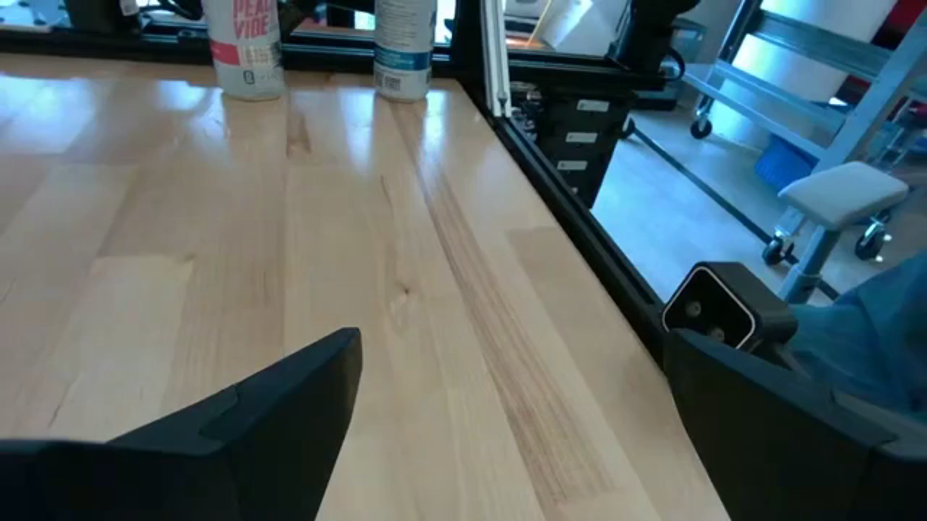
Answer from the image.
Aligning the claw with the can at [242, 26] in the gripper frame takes 20cm left and 11cm up.
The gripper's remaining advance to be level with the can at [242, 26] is 33cm.
